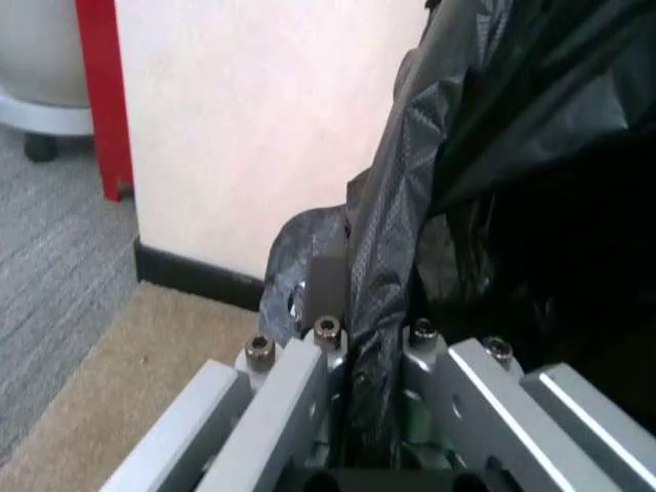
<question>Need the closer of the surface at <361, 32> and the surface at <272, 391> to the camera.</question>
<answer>the surface at <272, 391></answer>
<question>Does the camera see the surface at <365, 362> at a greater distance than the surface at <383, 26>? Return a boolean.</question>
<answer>false</answer>
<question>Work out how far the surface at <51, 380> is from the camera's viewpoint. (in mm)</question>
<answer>431 millimetres</answer>
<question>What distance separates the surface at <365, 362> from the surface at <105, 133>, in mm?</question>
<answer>760 millimetres</answer>
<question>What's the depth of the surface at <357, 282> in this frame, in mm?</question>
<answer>94 millimetres</answer>
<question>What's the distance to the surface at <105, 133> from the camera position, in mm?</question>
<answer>667 millimetres</answer>
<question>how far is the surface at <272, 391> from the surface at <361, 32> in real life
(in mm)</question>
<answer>386 millimetres</answer>
